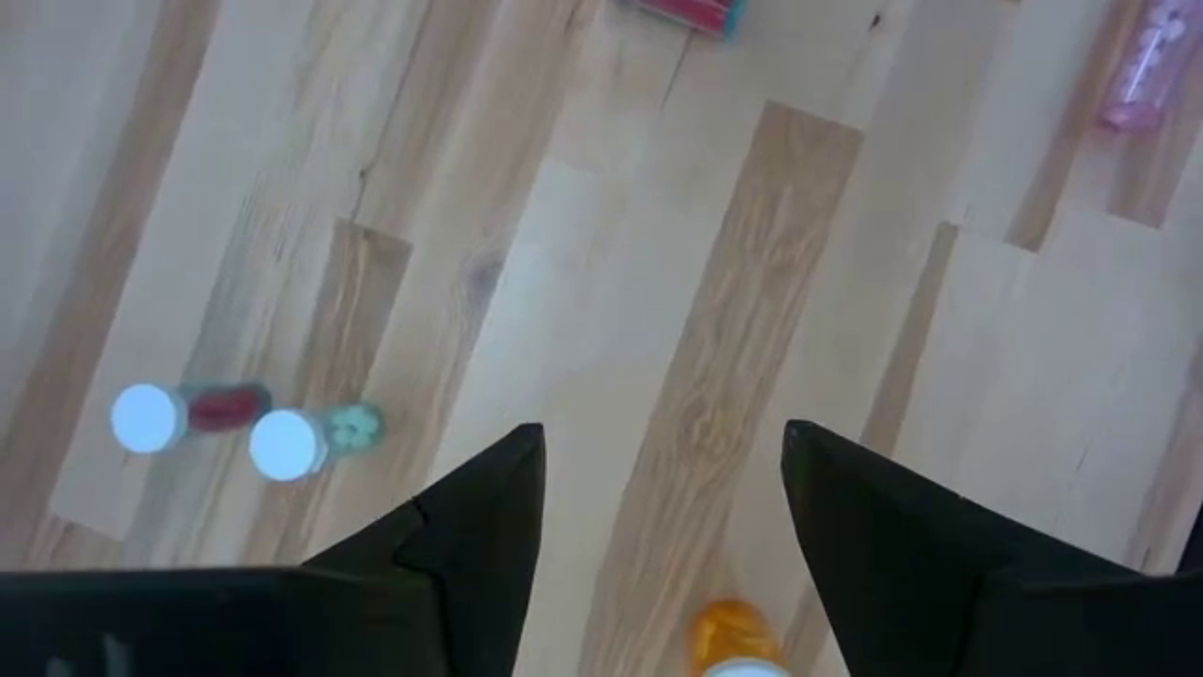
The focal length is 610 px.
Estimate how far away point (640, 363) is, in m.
0.276
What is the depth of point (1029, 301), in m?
0.263
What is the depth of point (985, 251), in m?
0.264
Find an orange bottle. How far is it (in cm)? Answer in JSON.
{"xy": [734, 640], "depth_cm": 24.3}
